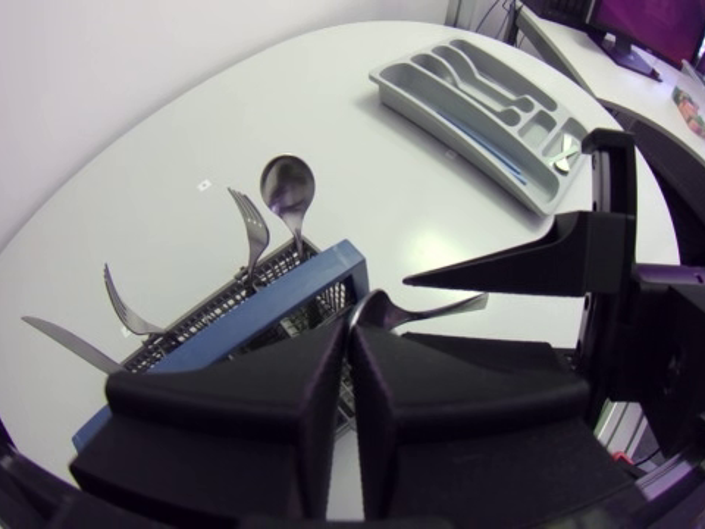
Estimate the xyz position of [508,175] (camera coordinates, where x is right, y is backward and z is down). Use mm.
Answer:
(218, -414, -120)

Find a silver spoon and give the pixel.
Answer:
(436, 310)

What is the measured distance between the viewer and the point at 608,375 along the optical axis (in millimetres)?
102

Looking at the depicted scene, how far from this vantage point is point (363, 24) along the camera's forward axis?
67.4 centimetres

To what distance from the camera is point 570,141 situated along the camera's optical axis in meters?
0.503

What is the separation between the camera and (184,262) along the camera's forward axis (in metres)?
0.396

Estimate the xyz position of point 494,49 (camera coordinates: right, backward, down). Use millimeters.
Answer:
(361, -650, -530)

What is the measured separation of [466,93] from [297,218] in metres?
0.455

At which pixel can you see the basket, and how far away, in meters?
[316,268], 0.166 meters

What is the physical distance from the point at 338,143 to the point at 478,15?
3.478 ft

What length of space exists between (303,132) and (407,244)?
24.8 cm

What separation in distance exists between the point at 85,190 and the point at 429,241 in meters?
0.587

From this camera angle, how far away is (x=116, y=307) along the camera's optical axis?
189mm

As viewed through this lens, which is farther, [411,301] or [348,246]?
[411,301]

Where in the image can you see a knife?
[58, 338]

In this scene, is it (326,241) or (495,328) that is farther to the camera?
(326,241)

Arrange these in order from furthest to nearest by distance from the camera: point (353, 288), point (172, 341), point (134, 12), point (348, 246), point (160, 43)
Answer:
point (160, 43)
point (134, 12)
point (172, 341)
point (353, 288)
point (348, 246)

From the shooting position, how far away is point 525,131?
48.1 cm

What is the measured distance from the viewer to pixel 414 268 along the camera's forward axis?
15.73 inches

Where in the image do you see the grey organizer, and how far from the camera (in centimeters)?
(479, 81), 54.4 centimeters

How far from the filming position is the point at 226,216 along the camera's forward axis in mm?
426
